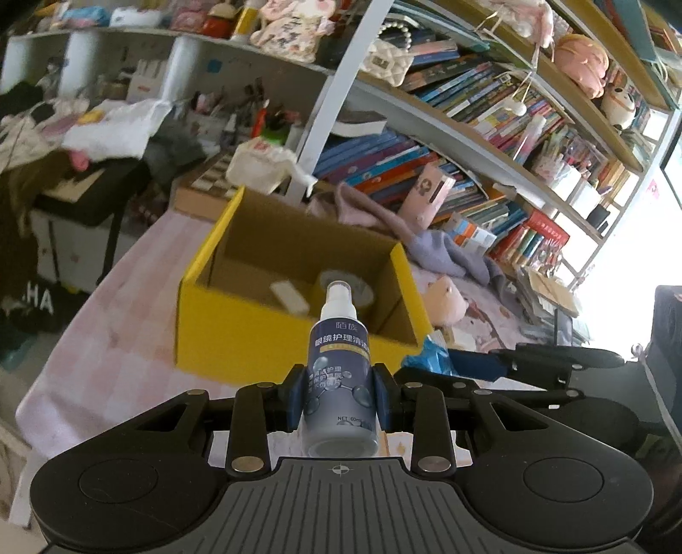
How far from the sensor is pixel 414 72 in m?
0.602

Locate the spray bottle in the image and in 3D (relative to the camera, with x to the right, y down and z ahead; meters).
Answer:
(340, 375), at (-0.001, 0.033, 0.129)

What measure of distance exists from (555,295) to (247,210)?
817 mm

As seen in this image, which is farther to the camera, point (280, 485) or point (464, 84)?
point (464, 84)

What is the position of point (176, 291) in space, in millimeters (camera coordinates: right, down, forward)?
(-208, -4, 361)

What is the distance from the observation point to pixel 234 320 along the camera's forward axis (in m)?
0.248

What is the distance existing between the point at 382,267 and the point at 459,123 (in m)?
0.460

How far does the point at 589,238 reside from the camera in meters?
0.854

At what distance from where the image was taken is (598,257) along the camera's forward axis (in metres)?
0.809

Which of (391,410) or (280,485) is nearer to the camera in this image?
(280,485)

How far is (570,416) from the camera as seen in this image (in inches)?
4.57

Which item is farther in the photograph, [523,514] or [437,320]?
[437,320]

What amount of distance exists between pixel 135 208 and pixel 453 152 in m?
1.014

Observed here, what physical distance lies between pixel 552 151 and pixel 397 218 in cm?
50.3

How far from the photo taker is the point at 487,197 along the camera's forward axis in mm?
791

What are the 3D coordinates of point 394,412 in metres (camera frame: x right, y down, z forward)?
(0.017, 0.039, 0.098)

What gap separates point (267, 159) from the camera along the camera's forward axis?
491mm

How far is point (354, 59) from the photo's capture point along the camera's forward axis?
51.7 cm
